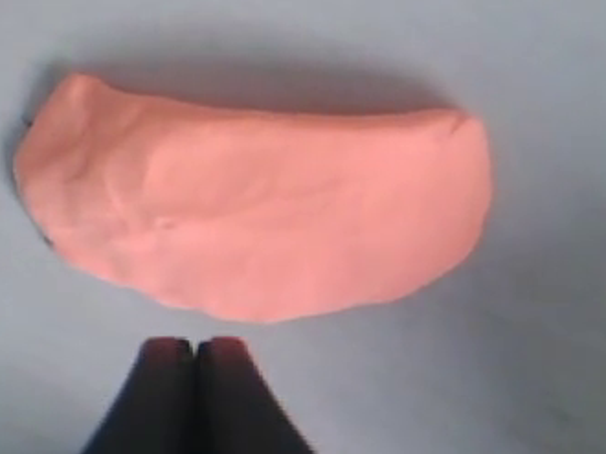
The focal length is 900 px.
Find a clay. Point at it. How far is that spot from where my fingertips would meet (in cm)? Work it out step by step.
Where the fingertips would meet: at (198, 407), depth ≈ 12.0 cm
Clay: at (239, 215), depth ≈ 16.9 cm
Ahead = object depth - fingertip depth = 16.9 - 12.0 = 4.9 cm
Right of the fingertips ≈ 0.8 cm
Down from the fingertips ≈ -2.2 cm
Distance = √(ahead² + right² + down²) = √(4.9² + 0.8² + (-2.2)²) = 5.4 cm
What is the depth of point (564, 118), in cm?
16.6
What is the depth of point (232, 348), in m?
0.11
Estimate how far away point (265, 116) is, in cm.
16.6
